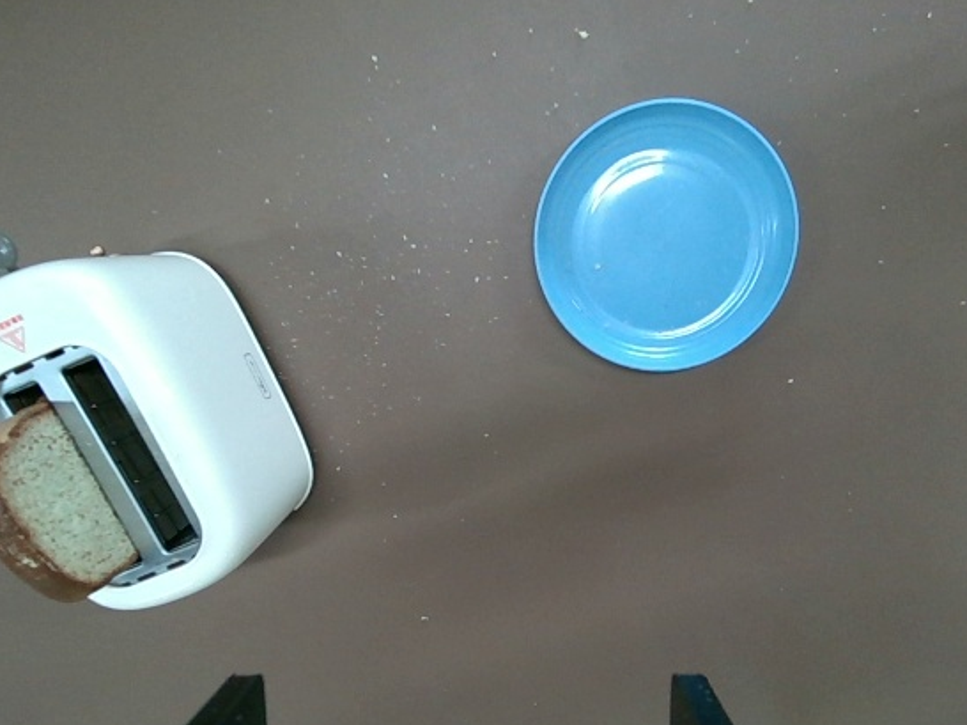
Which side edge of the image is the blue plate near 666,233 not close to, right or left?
left
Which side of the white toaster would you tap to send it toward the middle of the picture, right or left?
left
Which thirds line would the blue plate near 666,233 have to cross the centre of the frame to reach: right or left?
left
